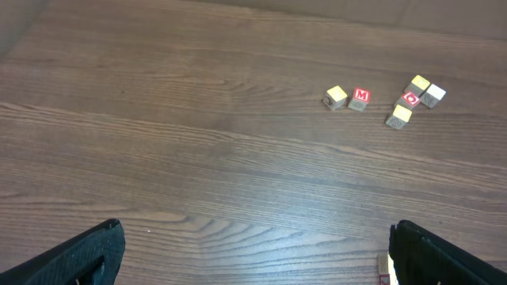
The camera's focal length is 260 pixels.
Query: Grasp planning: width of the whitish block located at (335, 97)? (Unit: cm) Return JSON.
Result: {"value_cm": 4.0}
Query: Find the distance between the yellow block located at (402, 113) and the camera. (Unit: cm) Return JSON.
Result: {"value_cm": 48.2}
